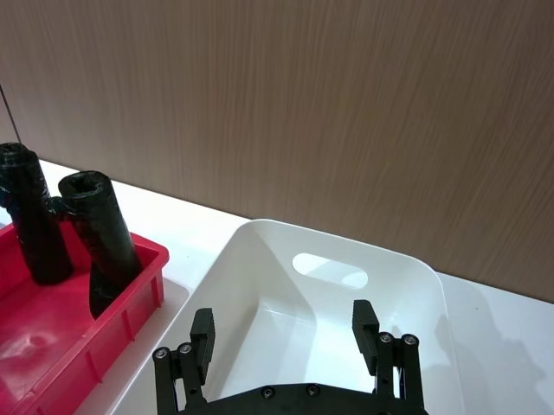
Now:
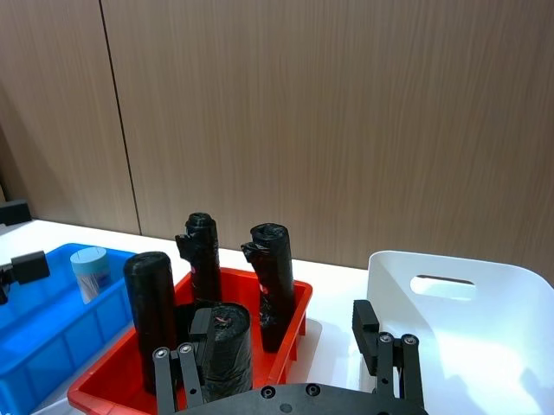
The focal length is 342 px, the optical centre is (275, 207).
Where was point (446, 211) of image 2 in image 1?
[368, 169]
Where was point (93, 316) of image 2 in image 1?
out of view
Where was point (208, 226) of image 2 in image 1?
[23, 164]
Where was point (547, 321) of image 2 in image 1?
[428, 335]
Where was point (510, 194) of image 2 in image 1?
[446, 158]
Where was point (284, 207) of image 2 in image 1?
[181, 139]
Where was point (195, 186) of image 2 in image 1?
[76, 99]
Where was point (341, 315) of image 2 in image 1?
hidden
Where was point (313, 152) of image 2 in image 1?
[213, 72]
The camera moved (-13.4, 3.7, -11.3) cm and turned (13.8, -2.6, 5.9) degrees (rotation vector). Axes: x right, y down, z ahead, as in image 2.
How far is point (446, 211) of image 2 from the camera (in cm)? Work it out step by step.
In image 1: (368, 169)
Lens distortion: small
Without the rotation = (368, 169) rotated by (-13.8, 2.6, -5.9) degrees = (385, 241)
Parallax in x = 385 - 446 = -61 px
Pixels from centre = 385 - 275 = 110 px
Depth = (focal length · move right - pixels from centre · move ahead) / parallax = (342 · (-13.4) - 110 · (-11.3)) / (-61) = (-4582.8 - (-1243)) / (-61) = -3339.8 / (-61) = 54.8 cm
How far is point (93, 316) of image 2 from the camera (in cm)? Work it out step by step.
In image 1: out of view, so can't triangulate
Depth by eye ≈ 41.8 cm
